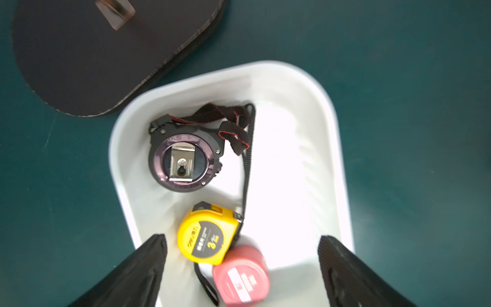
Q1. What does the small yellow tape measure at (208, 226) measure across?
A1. 5 cm.

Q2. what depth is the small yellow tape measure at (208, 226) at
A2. 17 cm.

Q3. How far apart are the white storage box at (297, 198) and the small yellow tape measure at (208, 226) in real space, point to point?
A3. 10 cm.

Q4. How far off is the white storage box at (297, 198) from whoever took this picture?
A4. 19 cm.

